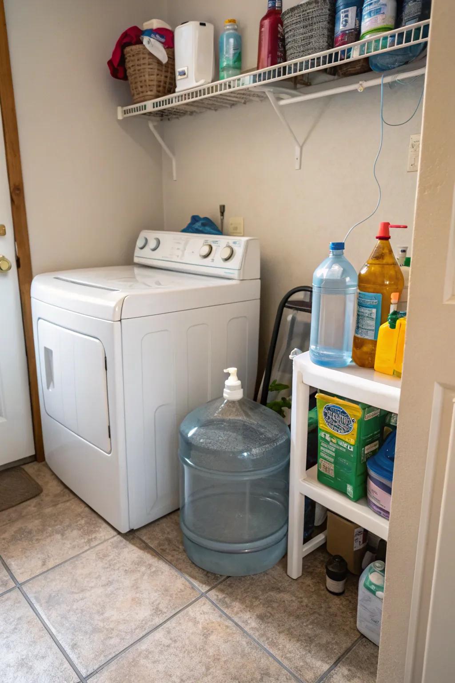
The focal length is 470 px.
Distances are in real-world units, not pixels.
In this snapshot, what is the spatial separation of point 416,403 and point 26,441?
195 centimetres

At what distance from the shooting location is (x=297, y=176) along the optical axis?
6.25 feet

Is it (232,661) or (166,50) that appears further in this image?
(166,50)

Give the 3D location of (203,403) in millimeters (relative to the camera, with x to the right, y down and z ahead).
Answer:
(-95, 243, 1842)

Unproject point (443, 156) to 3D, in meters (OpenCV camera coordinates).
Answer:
(0.35, -0.30, 0.75)

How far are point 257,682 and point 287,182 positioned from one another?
5.60ft

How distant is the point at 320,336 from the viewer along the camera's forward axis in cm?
135

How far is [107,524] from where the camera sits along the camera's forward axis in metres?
1.81

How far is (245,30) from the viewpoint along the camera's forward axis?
1.96 meters

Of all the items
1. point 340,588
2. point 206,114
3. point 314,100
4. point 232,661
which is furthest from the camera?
point 206,114

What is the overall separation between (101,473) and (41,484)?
0.52 m

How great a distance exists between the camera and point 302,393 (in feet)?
4.52

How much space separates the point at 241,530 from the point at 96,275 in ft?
3.86

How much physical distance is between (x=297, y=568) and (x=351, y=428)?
575 millimetres

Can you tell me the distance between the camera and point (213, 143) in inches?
88.0

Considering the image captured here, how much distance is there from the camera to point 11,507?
75.4 inches

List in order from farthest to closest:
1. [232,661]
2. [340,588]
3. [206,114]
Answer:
[206,114], [340,588], [232,661]

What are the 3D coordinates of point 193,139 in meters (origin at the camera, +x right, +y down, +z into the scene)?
(-0.17, -1.01, 2.34)

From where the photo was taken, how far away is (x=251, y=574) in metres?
1.56

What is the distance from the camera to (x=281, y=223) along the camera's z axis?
2.01 m

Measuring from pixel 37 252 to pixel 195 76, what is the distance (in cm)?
103

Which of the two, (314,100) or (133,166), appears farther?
(133,166)

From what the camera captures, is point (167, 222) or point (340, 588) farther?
point (167, 222)
